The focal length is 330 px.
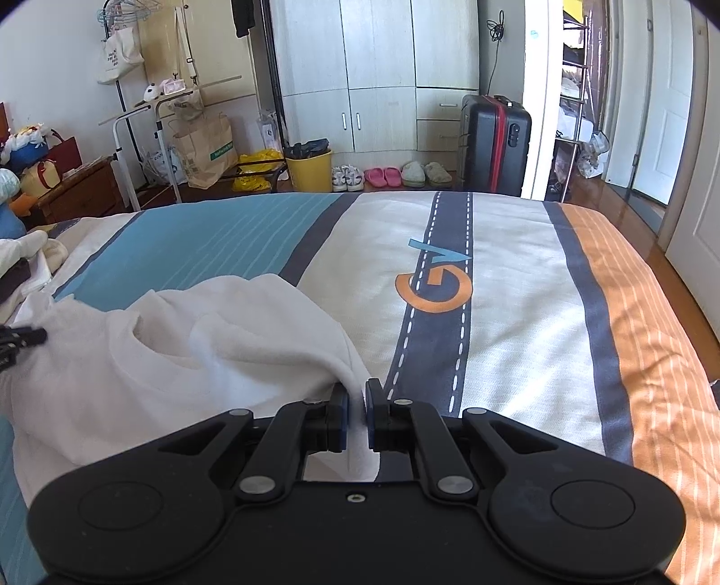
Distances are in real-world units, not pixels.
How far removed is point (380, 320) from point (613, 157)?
2538mm

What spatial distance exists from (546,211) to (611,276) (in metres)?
0.18

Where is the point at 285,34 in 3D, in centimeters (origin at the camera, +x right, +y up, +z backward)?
(-36.2, 144.7, -127.0)

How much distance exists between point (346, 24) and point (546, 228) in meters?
1.60

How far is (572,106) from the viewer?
1.02 m

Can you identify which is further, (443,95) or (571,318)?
(443,95)

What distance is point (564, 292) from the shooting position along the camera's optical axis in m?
0.31

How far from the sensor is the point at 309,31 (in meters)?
1.26

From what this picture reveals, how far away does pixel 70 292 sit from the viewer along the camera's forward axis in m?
0.46

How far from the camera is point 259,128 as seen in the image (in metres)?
1.74

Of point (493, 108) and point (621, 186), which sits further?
point (621, 186)

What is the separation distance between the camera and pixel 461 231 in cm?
42.1

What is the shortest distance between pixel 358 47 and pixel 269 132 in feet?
2.36

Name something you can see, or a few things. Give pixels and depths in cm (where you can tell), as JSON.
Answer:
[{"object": "white garment", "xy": [203, 347]}, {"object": "yellow bin", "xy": [311, 169], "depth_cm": 148.0}, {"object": "striped bedspread", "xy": [518, 288], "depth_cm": 32.1}, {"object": "black suitcase", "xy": [495, 144], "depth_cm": 92.2}, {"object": "clothes rack", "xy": [131, 133], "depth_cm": 154.2}, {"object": "wardrobe", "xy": [378, 77], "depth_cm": 144.2}]

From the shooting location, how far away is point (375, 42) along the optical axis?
1304 millimetres

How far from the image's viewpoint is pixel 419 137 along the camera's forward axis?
1671 mm

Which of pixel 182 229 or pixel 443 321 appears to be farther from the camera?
pixel 182 229

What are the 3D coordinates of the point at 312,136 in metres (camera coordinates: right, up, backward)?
(-0.234, 0.987, -1.687)
